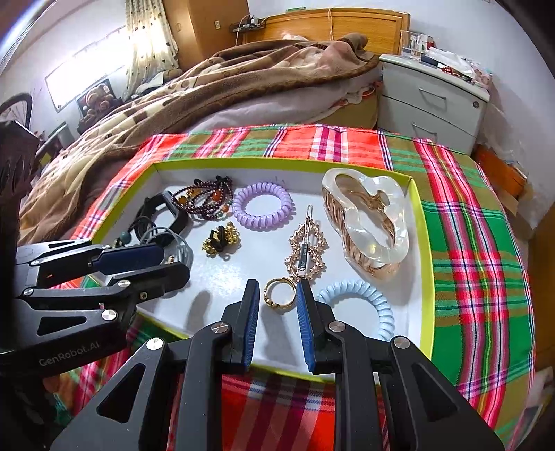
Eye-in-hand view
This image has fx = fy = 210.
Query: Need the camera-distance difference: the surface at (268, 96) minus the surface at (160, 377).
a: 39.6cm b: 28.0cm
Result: a
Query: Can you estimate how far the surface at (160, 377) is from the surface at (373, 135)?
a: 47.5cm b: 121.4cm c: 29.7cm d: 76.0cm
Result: c
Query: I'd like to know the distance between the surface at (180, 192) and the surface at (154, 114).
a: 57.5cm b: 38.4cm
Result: b
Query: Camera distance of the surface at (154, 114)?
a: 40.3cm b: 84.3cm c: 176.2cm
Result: a
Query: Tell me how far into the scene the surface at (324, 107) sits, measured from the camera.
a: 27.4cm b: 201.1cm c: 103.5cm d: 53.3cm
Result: d
